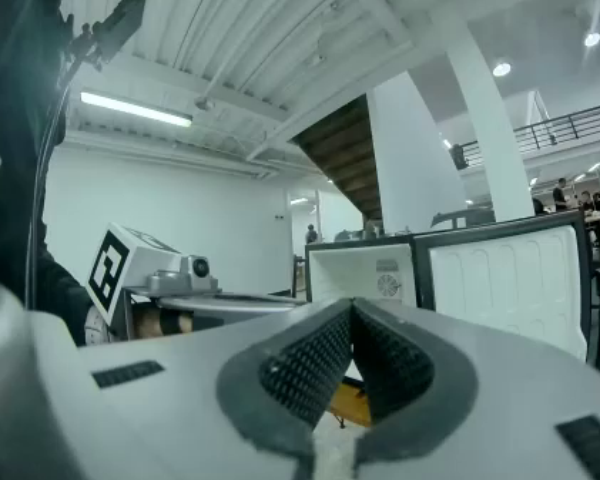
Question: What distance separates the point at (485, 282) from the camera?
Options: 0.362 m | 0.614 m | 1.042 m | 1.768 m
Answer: 0.362 m

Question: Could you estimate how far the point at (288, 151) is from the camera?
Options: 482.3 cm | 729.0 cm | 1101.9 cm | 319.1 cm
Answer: 319.1 cm

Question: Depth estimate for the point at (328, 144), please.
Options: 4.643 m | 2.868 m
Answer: 2.868 m

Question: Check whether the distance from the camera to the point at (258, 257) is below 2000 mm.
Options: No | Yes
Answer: No

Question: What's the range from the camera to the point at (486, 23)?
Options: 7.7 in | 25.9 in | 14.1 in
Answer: 25.9 in

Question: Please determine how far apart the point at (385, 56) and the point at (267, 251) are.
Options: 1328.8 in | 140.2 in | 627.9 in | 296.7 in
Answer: 140.2 in

